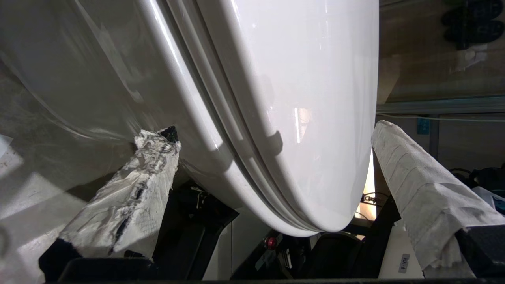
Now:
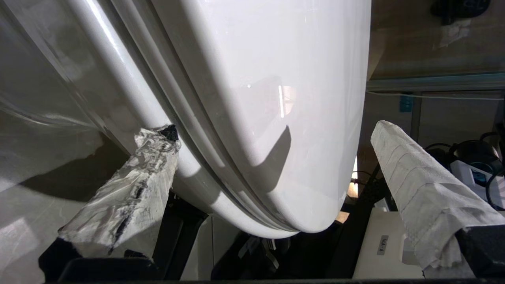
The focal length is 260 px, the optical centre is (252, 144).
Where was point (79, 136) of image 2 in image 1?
[115, 149]
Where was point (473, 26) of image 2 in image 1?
[490, 51]
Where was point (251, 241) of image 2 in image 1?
[268, 254]
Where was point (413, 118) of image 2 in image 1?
[431, 140]
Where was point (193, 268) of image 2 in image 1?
[213, 274]
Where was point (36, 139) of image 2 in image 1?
[79, 150]
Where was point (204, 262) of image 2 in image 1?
[223, 269]
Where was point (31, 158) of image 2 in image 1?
[74, 167]
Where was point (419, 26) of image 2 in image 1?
[434, 51]
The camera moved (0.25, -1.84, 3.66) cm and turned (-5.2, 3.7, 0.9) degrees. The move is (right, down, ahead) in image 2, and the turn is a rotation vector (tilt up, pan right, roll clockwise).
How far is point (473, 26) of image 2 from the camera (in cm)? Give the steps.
Same point in image 1: (490, 51)
Lens distortion: small
Corrected for the turn = (490, 51) rotated by (5.2, -3.7, -0.9) degrees = (467, 26)
Disparity in x = 467 − 473 = -6 px, too small to triangulate
Depth by eye ≈ 113.4 cm
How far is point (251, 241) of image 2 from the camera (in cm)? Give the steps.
Same point in image 1: (268, 254)
Lens distortion: small
Corrected for the turn = (268, 254) rotated by (5.2, -3.7, -0.9) degrees = (252, 227)
Disparity in y = 227 − 241 = -14 px
Pixels from centre = 227 − 144 = 83 px
Depth = (focal length × move down − pixels from centre × move ahead) ÷ disparity = (260 × (-1.84) − 83 × 3.66) ÷ (-14) = (-478.4 − 303.78) ÷ (-14) = -782.18 ÷ (-14) = 55.9 cm
